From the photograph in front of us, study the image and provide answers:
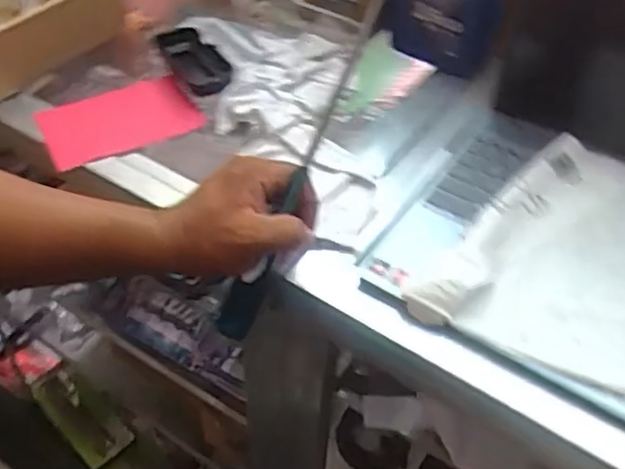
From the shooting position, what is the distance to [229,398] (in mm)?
998

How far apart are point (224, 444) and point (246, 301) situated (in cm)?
67.0

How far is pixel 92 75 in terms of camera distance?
3.479 ft

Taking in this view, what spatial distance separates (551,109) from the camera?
0.813 metres

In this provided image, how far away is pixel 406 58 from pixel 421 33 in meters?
0.030

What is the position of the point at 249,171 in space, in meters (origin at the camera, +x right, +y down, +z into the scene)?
(-0.046, -0.046, 0.505)

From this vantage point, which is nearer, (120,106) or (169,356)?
(120,106)

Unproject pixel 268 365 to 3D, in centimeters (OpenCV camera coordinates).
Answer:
(-4.3, 12.6, 67.2)

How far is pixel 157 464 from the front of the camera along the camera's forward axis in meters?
1.413

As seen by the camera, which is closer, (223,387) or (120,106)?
(120,106)

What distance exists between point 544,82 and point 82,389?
1.136 metres

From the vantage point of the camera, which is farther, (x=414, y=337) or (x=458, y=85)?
(x=458, y=85)

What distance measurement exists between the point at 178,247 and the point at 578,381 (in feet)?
0.957

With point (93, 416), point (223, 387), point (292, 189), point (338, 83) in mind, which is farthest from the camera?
point (93, 416)

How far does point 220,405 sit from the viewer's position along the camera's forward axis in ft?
3.230

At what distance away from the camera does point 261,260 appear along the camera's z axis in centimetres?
49.8

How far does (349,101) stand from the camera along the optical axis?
0.691 meters

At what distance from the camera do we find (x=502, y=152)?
2.045 ft

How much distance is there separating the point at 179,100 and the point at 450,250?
12.20 inches

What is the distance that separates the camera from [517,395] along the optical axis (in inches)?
19.20

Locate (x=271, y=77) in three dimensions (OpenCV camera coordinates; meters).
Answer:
(-0.042, -0.159, 0.704)

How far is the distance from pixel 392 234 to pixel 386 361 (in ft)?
0.338

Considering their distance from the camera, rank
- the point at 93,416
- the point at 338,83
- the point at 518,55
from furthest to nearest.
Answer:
the point at 93,416
the point at 518,55
the point at 338,83
